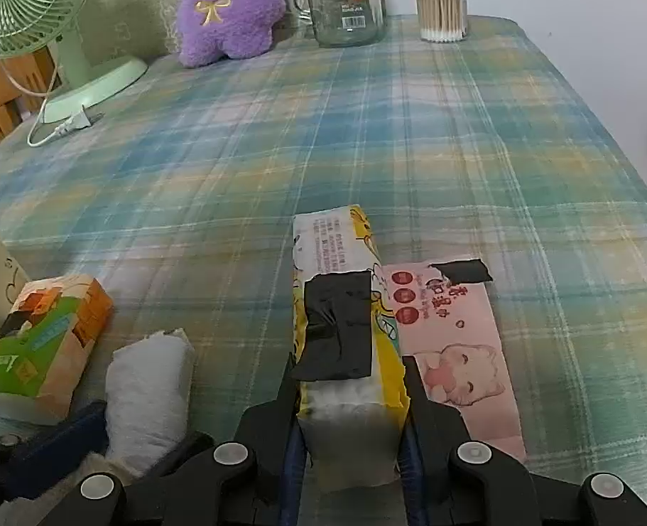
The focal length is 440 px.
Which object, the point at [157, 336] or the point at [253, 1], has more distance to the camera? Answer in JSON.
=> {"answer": "point at [253, 1]"}
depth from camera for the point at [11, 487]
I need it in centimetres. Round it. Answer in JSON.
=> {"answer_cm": 10}
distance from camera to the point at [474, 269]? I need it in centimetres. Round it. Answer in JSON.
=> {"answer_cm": 17}
